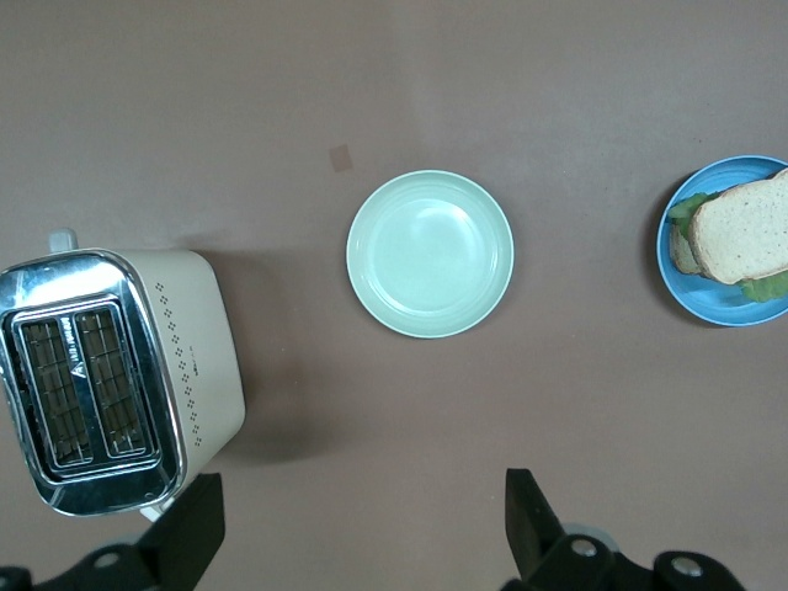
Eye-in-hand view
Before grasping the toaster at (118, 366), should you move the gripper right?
No
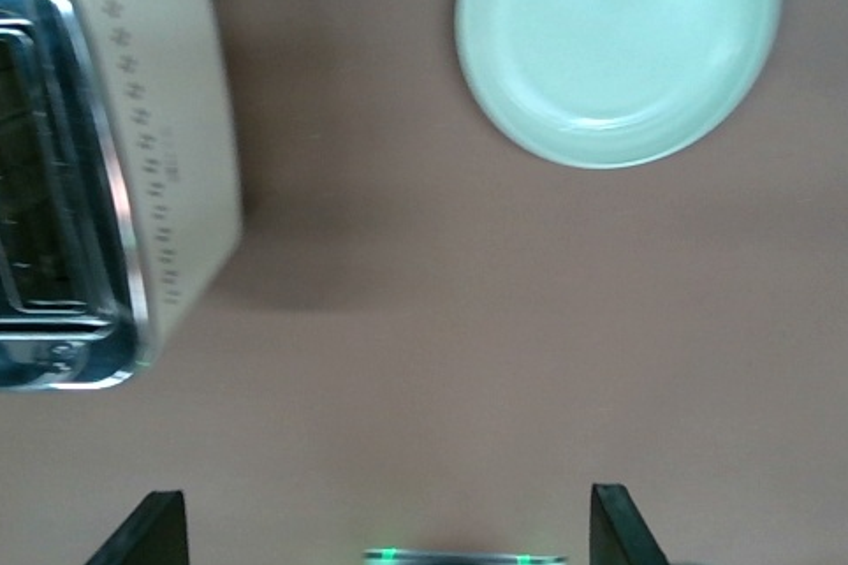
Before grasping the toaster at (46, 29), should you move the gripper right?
No
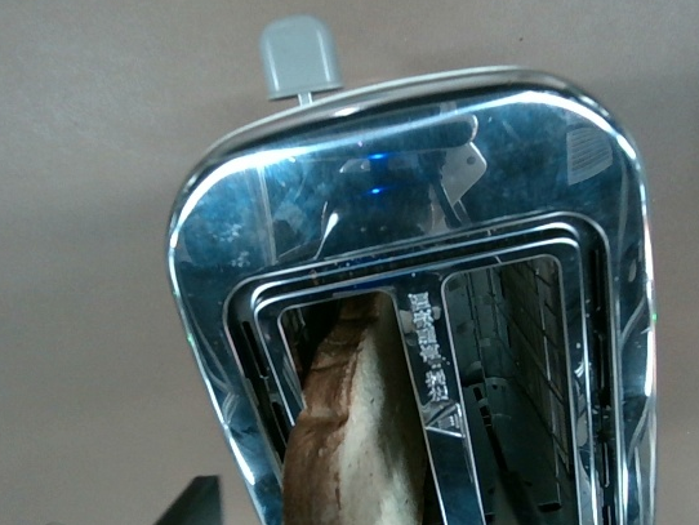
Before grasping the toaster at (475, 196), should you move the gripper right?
Yes
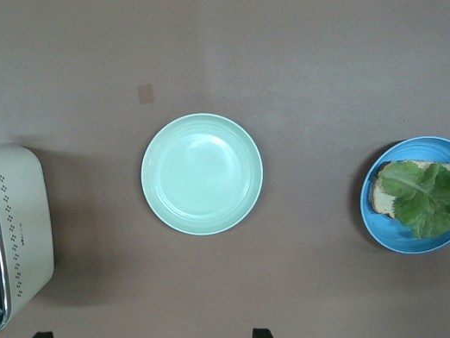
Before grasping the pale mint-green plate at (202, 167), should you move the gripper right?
Yes
